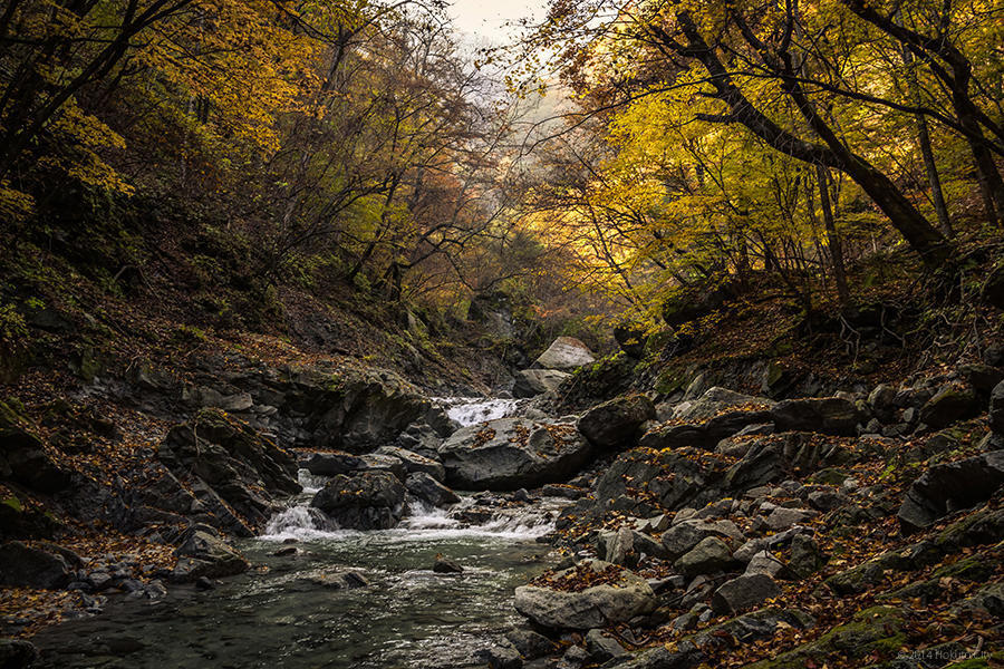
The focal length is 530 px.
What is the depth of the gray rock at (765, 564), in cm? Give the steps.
Edges: (745, 568), (785, 568)
Physical span ≈ 32.3 cm
Apparent span = 785 − 745 = 40 px
Depth = focal length × physical span ÷ apparent span = 530 × 32.3 ÷ 40 = 428.0 cm
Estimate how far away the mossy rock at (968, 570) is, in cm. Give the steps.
Edges: (936, 576), (1001, 560)
Physical span ≈ 35.9 cm
Apparent span = √((1001 − 936)² + (576 − 560)²) = 67 px
Depth = focal length × physical span ÷ apparent span = 530 × 35.9 ÷ 67 = 284.0 cm
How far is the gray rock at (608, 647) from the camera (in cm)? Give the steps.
Edges: (589, 630), (621, 660)
Physical span ≈ 33.6 cm
Apparent span = √((621 − 589)² + (660 − 630)²) = 44 px
Depth = focal length × physical span ÷ apparent span = 530 × 33.6 ÷ 44 = 404.7 cm
